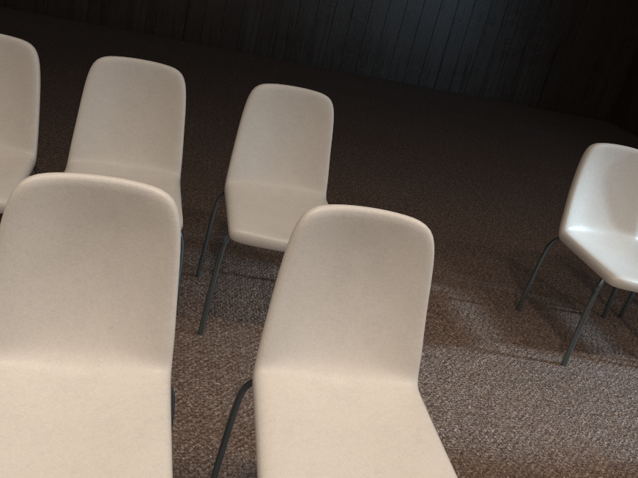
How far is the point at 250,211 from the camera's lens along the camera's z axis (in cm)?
246

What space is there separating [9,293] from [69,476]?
0.42m

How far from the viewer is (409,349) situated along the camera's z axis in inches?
67.9

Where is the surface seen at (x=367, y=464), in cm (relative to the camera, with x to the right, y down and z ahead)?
(11, 49, 149)

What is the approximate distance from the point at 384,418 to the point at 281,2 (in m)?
6.48

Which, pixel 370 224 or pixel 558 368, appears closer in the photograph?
pixel 370 224

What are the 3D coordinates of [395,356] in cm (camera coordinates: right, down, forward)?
(20, 30, 173)

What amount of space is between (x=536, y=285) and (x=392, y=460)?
2.32m

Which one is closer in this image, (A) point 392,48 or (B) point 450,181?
(B) point 450,181

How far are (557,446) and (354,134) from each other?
3.43 meters

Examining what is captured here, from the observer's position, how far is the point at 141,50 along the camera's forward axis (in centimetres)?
636

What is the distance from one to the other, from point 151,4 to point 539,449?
6.32 metres

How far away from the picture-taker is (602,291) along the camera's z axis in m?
3.70

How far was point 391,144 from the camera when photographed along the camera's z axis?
5.37 m

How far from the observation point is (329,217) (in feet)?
5.17

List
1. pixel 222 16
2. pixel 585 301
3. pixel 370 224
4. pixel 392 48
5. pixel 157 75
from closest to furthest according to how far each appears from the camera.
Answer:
pixel 370 224, pixel 157 75, pixel 585 301, pixel 222 16, pixel 392 48

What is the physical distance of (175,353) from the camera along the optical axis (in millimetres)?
2372

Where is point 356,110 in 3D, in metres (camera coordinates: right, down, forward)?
(0.36, -1.24, 6.13)

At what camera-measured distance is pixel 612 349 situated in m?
3.14

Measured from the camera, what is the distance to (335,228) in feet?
5.26

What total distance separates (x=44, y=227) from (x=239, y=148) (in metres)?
1.26

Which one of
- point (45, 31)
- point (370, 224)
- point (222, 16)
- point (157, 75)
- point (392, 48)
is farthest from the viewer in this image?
point (392, 48)

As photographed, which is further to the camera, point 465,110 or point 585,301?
point 465,110
